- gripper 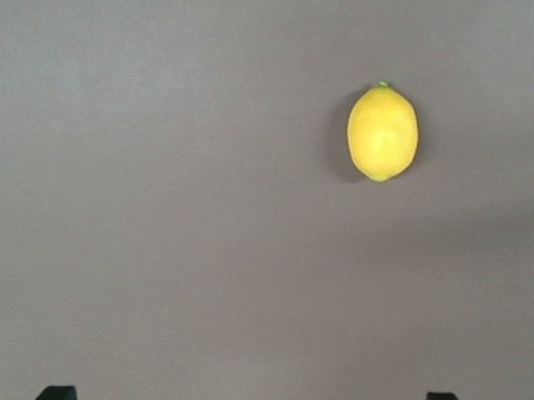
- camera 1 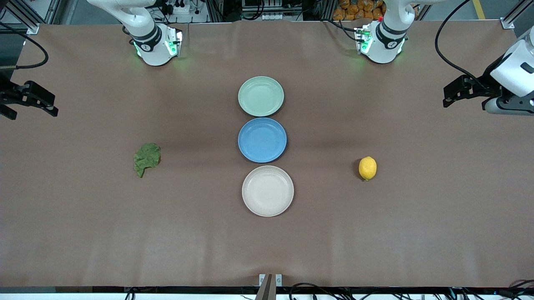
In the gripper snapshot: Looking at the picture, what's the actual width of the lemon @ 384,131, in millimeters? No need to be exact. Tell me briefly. My estimate is 77 mm.
